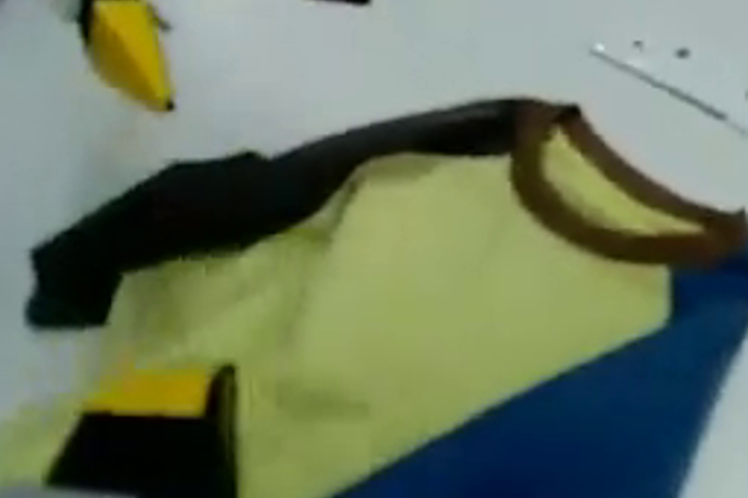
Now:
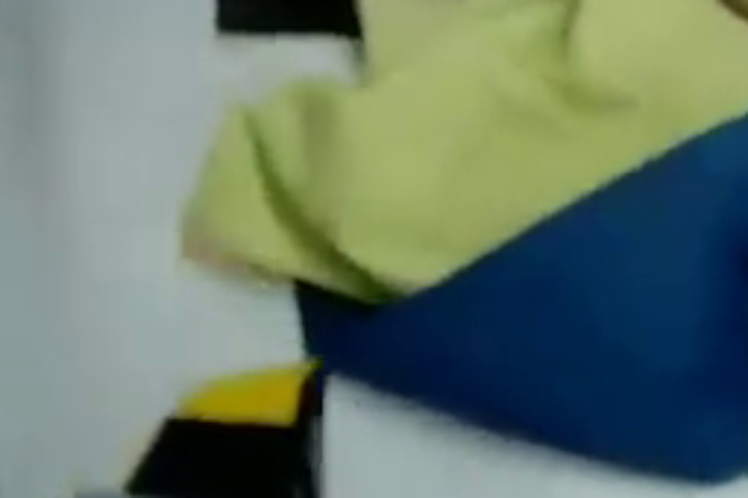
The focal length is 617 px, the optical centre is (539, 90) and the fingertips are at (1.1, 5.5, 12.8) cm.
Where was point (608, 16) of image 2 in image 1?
[359, 269]
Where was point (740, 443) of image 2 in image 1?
out of view
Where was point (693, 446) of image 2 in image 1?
out of view
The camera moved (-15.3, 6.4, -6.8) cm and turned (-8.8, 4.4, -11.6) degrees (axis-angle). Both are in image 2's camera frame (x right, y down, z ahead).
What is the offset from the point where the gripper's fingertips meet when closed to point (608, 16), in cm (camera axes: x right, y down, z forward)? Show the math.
Match in image 1: (359, 269)
Lens distortion: large, but it has little effect on this depth
With the camera's turn undone = (359, 269) rotated by (8.8, -4.4, 11.6) degrees = (289, 130)
Parallax in x = 289 − 608 = -319 px
Pixels from centre = 289 − 539 = -250 px
Depth = (focal length × move right − pixels from centre × move ahead) ÷ parallax = (617 × (-15.3) − (-250) × (-6.8)) ÷ (-319) = (-9440.1 − 1700) ÷ (-319) = -11140.1 ÷ (-319) = 34.9 cm
Right of the camera = (x − centre x) × depth ÷ focal length = (608 − 539) × 34.9 ÷ 617 = 3.9 cm
Down from the camera = (y − centre y) × depth ÷ focal length = (16 − 90) × 34.9 ÷ 617 = -4.2 cm
Offset = (right, down, depth) − fingertips = (3.9, -4.2, 34.9) − (1.1, 5.5, 12.8) = (2.8, -9.7, 22.1) cm
Would closing now pinch that exact spot? no
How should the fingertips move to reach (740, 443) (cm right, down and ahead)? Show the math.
Match in image 1: out of view, so can't triangulate
Depth ≈ 17.2 cm
Right of the camera ≈ 6.6 cm
Down from the camera ≈ 11.7 cm
Offset = (right, down, depth) − fingertips = (6.6, 11.7, 17.2) − (1.1, 5.5, 12.8) = (5.5, 6.2, 4.4) cm
Would closing now pinch that exact spot? no
